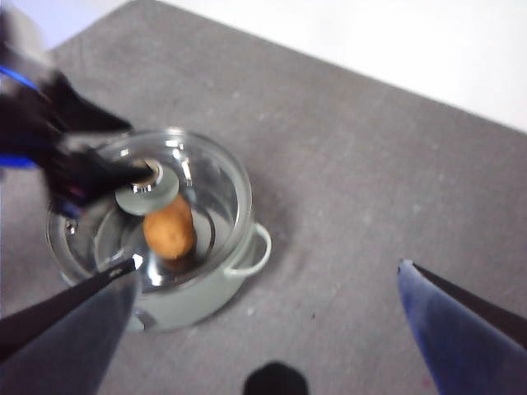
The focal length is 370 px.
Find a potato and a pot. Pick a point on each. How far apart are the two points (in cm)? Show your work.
Potato: at (170, 231), depth ≈ 46.8 cm
Pot: at (223, 288), depth ≈ 45.0 cm
Offset in the image plane ≈ 9.6 cm
Depth offset = 46.8 - 45.0 = 1.8 cm
Total distance = sqrt(offset in the image plane^2 + depth offset^2) = sqrt(9.6^2 + 1.8^2) = 9.8 cm
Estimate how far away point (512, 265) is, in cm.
55.7
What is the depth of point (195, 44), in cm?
85.7
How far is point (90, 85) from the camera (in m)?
0.767
